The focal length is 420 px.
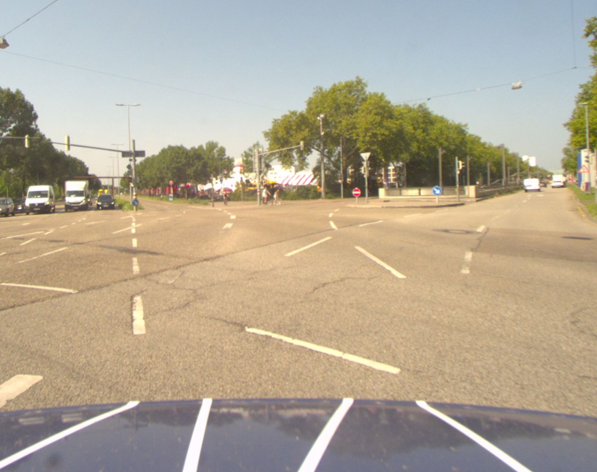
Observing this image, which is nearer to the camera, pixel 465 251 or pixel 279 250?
pixel 279 250

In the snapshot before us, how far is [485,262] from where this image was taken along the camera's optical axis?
30.4 feet

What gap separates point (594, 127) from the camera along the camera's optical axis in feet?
155

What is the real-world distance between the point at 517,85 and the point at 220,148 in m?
45.0

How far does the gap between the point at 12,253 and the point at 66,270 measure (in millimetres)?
3232

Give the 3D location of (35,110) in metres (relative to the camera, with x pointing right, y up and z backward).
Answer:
(-27.50, 12.96, -37.82)

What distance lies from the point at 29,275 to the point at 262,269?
435 cm

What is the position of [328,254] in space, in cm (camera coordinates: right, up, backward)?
(55, -37, -969)

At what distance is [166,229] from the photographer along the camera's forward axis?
551 inches

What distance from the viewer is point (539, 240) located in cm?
1285

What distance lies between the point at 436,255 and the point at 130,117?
35.3 meters

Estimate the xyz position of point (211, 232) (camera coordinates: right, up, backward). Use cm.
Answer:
(-283, 10, -1303)

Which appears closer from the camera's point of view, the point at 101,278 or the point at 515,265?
the point at 101,278

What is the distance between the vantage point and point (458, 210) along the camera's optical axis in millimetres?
26999

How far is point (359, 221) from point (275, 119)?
46.8 meters

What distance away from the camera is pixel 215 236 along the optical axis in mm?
12174

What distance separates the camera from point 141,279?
690 cm

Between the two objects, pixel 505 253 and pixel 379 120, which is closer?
pixel 505 253

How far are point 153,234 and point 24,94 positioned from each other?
117 feet

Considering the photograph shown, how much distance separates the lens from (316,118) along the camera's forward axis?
5892 centimetres

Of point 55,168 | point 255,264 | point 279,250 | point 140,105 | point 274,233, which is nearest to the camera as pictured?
point 255,264

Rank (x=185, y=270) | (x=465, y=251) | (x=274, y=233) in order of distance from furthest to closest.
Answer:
(x=274, y=233) → (x=465, y=251) → (x=185, y=270)

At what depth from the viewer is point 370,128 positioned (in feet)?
187
